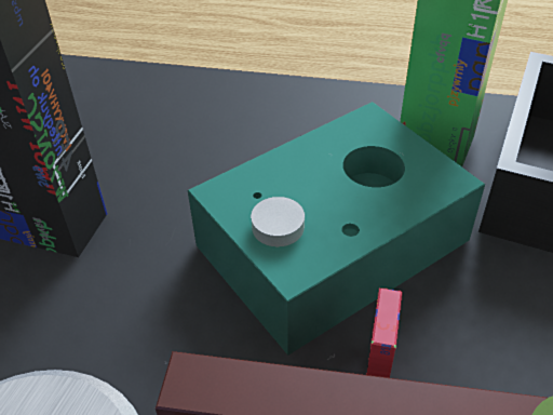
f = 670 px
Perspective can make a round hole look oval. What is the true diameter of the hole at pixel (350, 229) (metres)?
0.009 m.
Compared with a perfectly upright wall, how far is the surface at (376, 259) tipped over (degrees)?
0 degrees.
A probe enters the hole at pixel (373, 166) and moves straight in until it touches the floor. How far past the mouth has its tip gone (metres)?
0.021 m.
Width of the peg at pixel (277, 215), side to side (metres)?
0.026 m.
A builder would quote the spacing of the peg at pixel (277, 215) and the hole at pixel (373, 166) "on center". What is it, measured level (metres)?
0.069 m.
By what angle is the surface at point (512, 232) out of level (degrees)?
90 degrees.
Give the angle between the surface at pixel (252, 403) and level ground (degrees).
0 degrees.
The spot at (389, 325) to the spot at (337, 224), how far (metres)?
0.068 m.
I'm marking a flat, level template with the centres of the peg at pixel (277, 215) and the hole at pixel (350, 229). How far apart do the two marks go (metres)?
0.036 m.
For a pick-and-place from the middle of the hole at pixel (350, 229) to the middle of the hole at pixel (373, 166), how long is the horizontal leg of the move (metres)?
0.050 m.
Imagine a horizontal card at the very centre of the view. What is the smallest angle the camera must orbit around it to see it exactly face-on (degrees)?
44 degrees.
